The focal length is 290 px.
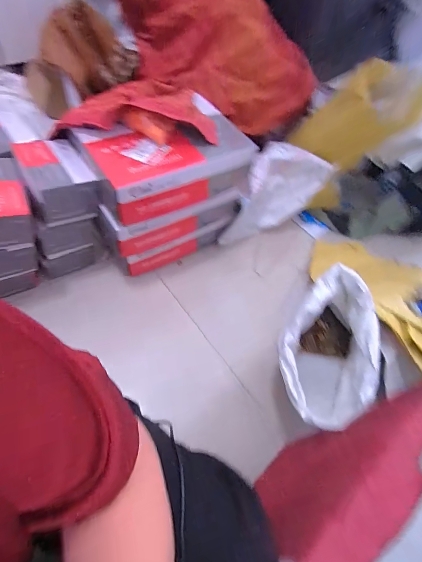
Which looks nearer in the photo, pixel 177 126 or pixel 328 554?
pixel 328 554

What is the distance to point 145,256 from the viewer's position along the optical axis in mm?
858

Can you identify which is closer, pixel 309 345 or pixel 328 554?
pixel 328 554

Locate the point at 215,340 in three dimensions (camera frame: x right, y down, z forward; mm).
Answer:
(14, 197, 967)

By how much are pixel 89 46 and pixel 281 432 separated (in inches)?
47.32

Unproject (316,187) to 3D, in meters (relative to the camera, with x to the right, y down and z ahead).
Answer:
(0.350, -0.310, 0.969)

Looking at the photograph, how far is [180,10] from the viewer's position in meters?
0.794

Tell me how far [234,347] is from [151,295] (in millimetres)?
330

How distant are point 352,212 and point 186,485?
1.133 metres

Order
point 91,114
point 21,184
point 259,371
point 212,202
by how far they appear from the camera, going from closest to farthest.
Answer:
point 21,184 < point 91,114 < point 212,202 < point 259,371

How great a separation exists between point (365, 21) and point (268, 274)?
1117 millimetres

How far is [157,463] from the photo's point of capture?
263 millimetres

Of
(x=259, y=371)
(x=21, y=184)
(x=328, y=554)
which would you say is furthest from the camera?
(x=259, y=371)

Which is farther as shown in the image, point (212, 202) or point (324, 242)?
point (324, 242)

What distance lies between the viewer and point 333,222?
42.75 inches

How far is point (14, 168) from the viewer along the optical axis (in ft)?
2.070

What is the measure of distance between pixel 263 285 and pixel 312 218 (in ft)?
1.172

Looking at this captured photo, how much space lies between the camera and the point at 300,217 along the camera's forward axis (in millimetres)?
1101

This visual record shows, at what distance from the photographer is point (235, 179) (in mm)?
784

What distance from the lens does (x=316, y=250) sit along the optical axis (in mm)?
1065

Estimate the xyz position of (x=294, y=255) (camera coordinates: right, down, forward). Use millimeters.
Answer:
(299, -93, 1051)

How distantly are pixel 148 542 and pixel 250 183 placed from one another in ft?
2.806

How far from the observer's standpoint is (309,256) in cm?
105.8
